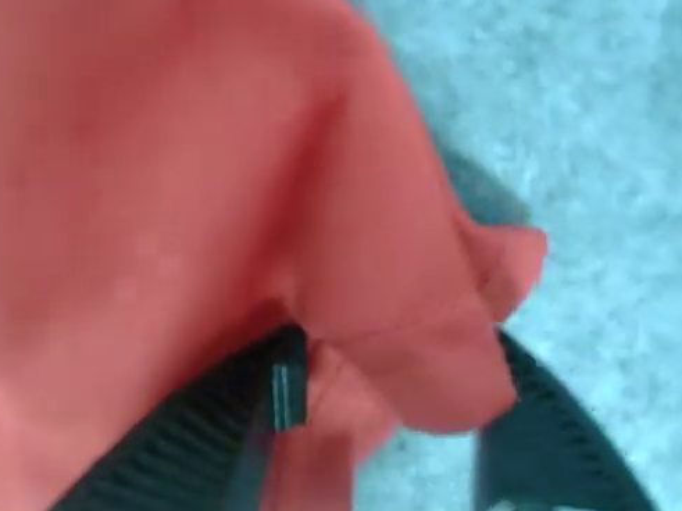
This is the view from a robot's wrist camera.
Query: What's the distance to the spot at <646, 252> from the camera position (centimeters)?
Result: 12.0
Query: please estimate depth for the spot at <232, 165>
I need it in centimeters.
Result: 10.4
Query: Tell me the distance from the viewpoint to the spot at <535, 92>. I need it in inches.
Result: 4.0
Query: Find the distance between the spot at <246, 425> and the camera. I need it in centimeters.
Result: 10.1
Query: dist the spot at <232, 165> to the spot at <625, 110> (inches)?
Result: 2.6
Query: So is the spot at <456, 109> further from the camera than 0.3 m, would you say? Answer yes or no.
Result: no
